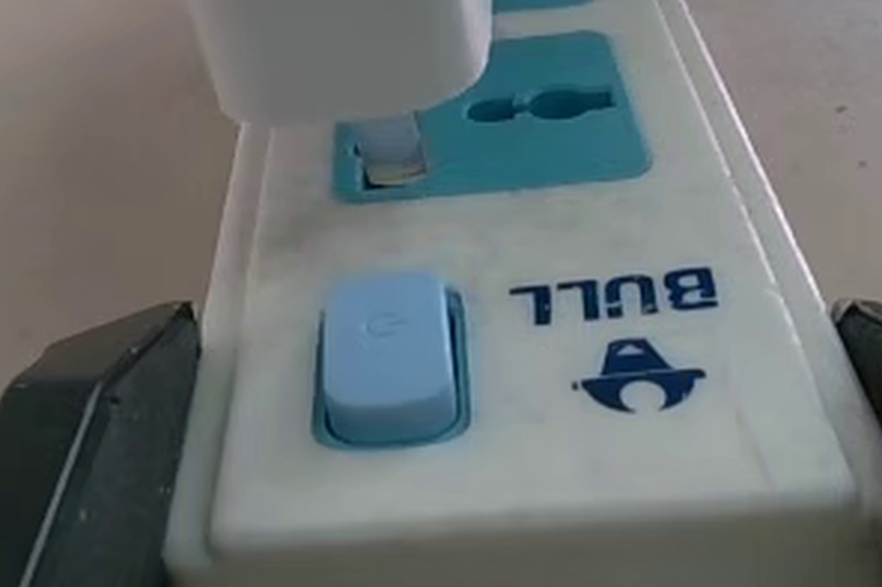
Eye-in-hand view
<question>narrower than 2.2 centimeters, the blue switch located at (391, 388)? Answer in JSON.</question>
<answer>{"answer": true}</answer>
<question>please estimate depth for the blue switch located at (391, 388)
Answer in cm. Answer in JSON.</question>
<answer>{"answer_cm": 9.1}</answer>
